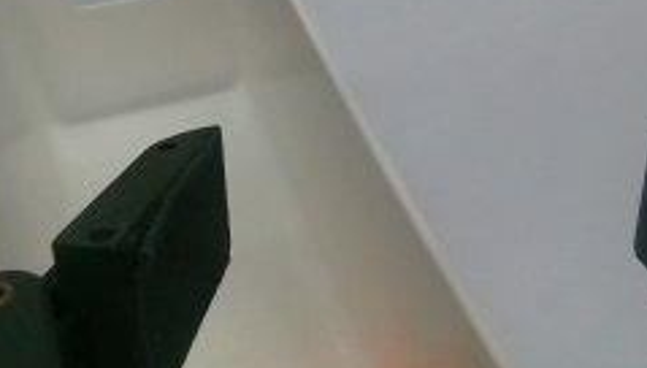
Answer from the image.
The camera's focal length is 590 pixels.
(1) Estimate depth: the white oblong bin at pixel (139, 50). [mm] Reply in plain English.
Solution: About 258 mm from the camera.
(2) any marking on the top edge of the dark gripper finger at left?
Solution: It has two small round holes, one near the tip and one further back.
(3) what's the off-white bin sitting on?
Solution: a pale, plain surface
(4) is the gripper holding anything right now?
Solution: No, there's nothing between the fingers.
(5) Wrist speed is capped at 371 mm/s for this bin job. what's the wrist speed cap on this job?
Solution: The wrist speed is capped at 371 mm/s.
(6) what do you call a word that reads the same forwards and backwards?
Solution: It's called a palindrome.
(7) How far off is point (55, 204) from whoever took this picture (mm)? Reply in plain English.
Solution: I'd say 242 mm.
